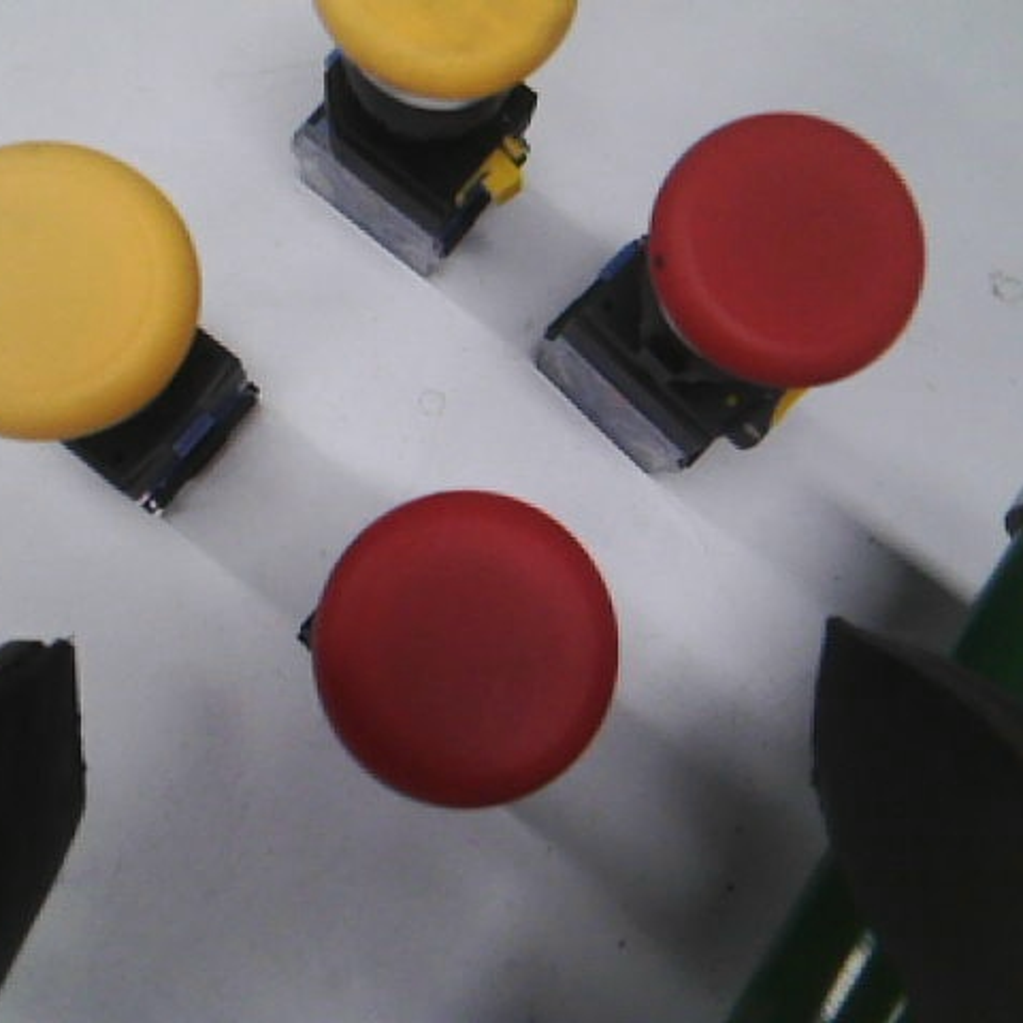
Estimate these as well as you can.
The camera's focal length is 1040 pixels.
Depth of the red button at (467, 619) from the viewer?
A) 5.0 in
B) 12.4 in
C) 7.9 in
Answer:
A
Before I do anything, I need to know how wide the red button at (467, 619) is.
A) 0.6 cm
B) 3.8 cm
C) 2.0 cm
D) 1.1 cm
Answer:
B
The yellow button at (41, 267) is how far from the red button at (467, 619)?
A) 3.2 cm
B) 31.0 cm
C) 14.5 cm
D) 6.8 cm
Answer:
D
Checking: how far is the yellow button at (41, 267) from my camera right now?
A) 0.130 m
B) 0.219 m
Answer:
A
